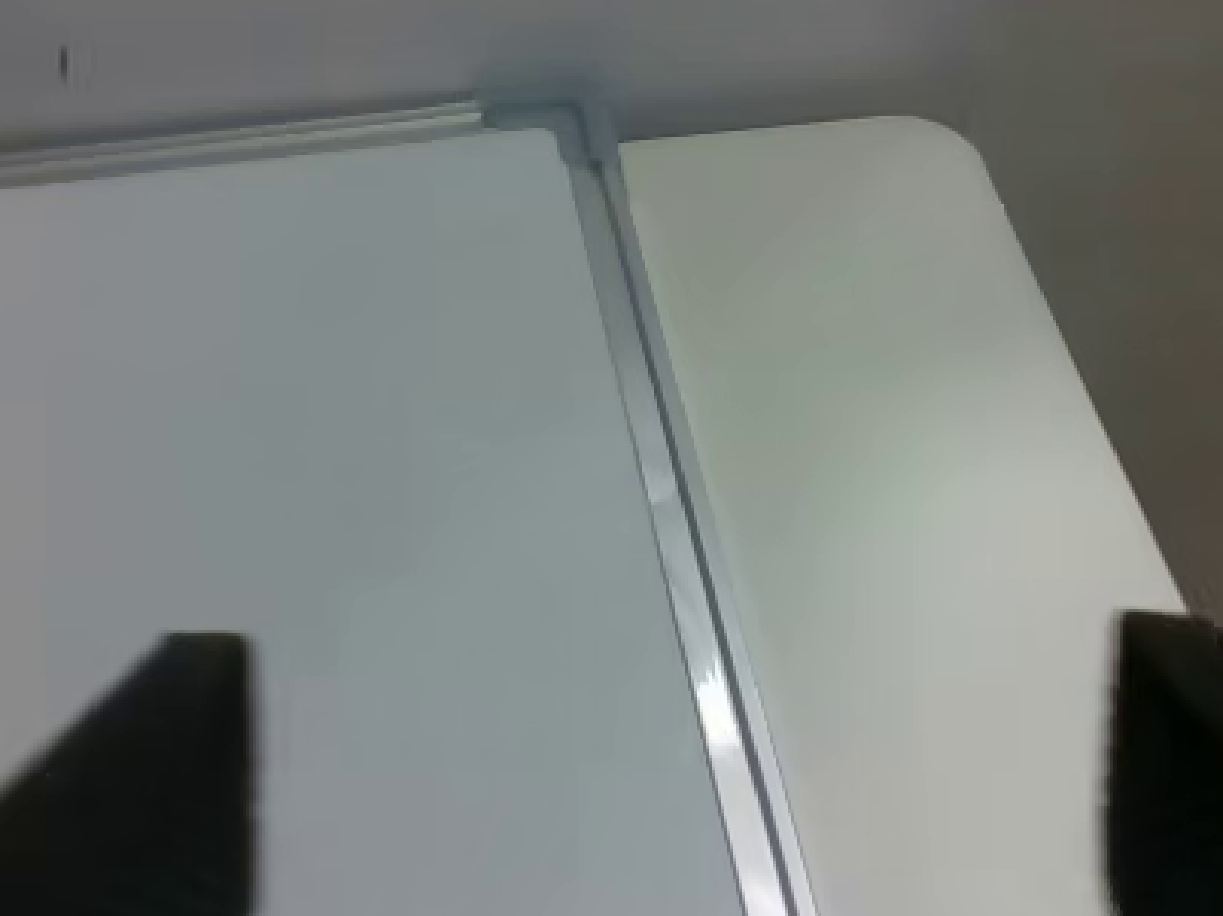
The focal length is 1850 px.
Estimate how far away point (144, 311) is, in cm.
61.5
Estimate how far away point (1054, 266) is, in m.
0.81
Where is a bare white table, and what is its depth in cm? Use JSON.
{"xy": [874, 397], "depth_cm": 60.6}
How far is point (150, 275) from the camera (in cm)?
62.7
